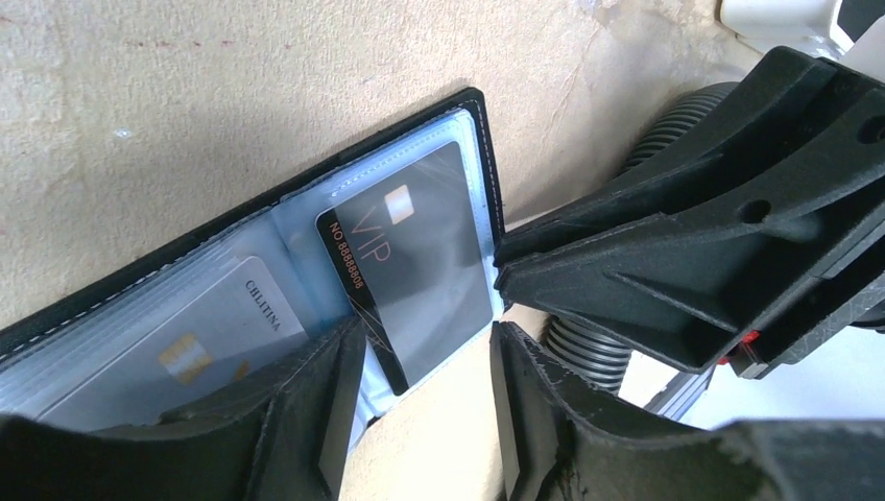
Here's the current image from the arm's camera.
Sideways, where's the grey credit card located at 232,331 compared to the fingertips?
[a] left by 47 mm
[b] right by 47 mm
a
